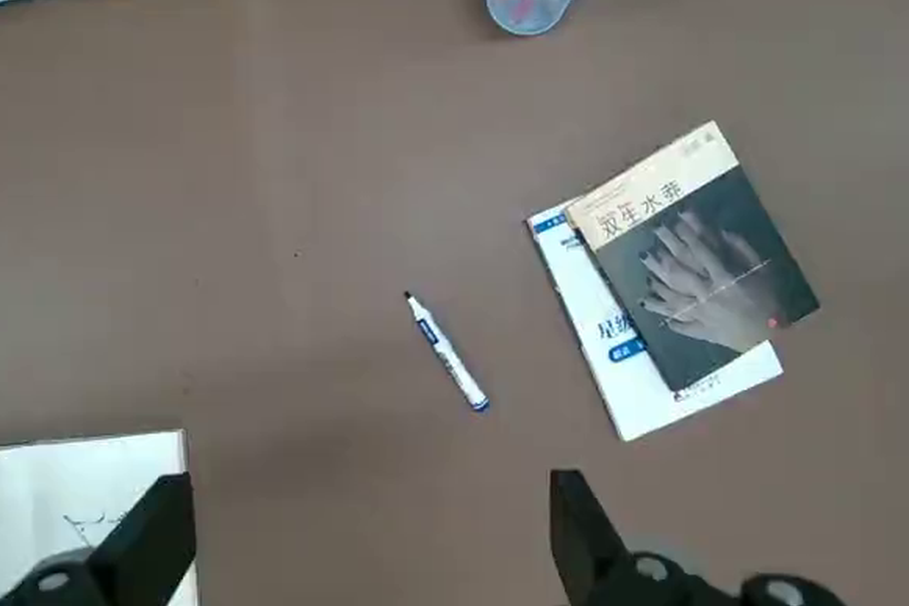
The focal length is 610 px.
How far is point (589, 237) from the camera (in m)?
0.582
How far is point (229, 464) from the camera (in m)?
0.596
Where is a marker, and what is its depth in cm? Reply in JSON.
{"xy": [441, 345], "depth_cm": 58.9}
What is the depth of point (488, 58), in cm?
61.0
